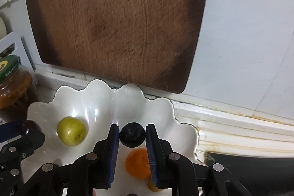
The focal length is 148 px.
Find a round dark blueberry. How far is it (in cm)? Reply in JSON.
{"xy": [132, 135], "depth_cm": 11.5}
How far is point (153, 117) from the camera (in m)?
0.228
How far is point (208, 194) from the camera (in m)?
0.054
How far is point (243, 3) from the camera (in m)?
0.112
